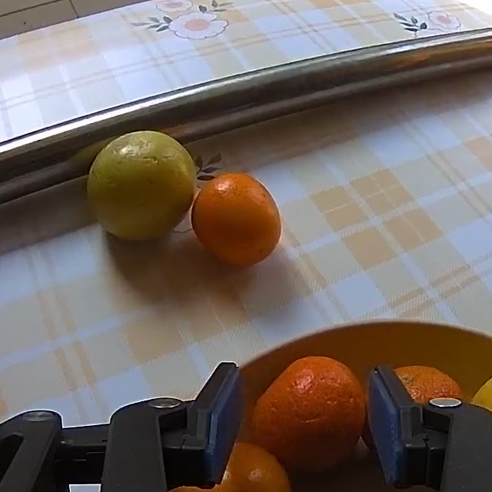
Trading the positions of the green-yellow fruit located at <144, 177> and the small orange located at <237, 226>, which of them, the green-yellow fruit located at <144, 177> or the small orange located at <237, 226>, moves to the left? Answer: The small orange.
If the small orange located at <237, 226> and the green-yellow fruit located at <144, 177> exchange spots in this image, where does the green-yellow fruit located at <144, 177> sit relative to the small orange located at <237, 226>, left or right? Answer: Right.
